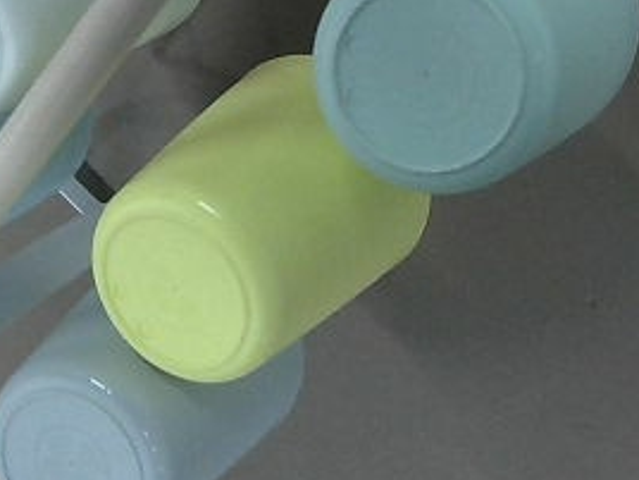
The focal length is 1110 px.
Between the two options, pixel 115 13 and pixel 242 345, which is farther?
pixel 242 345

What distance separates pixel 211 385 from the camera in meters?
0.319

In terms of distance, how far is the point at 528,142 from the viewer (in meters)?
0.243

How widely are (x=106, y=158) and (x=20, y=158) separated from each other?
0.195m

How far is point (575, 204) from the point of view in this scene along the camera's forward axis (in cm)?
40.6

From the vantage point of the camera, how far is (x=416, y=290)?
0.437 meters

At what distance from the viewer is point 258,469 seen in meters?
0.484

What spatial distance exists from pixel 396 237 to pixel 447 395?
14.1cm

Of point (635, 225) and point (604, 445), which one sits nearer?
point (635, 225)

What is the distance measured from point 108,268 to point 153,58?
170mm

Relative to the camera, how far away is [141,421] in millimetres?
300

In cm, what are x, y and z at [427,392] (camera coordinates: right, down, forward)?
(4.3, 6.0, 44.8)

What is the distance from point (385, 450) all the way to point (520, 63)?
0.259 m

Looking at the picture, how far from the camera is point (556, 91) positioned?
240mm

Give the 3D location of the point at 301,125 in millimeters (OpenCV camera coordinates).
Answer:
(-5, -31, 298)

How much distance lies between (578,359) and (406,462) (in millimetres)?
84

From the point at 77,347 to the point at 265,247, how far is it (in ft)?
0.229

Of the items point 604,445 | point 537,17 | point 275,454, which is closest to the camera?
point 537,17

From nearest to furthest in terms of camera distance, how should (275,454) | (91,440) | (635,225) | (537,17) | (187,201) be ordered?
(537,17) < (187,201) < (91,440) < (635,225) < (275,454)

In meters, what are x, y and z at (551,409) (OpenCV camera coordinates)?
(0.089, 0.064, 0.434)

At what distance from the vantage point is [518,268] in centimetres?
42.1

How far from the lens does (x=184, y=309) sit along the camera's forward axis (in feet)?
0.936

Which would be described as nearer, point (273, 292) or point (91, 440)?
point (273, 292)
